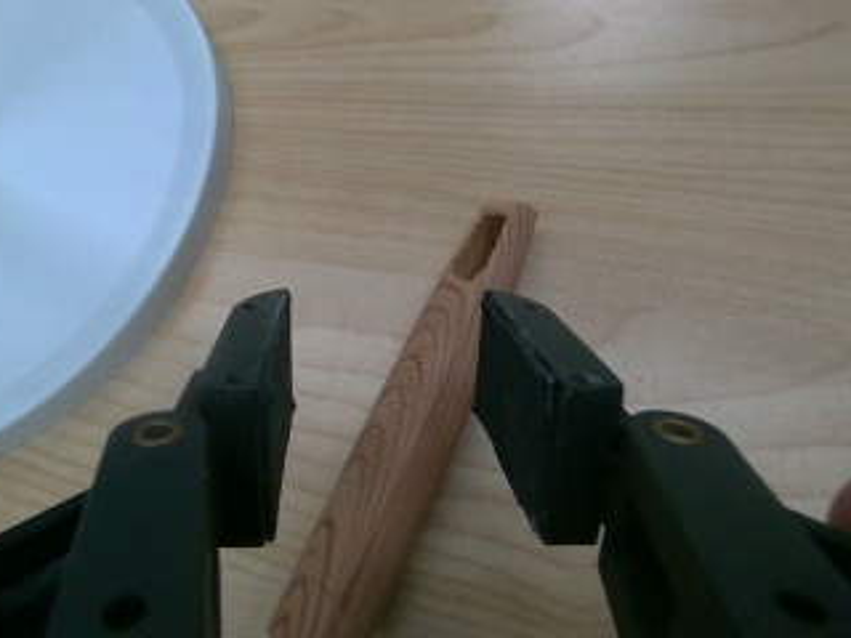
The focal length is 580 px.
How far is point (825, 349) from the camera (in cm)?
14.0
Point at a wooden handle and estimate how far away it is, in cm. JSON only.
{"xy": [352, 562], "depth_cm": 11.8}
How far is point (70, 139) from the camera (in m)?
0.189
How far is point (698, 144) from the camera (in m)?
0.163
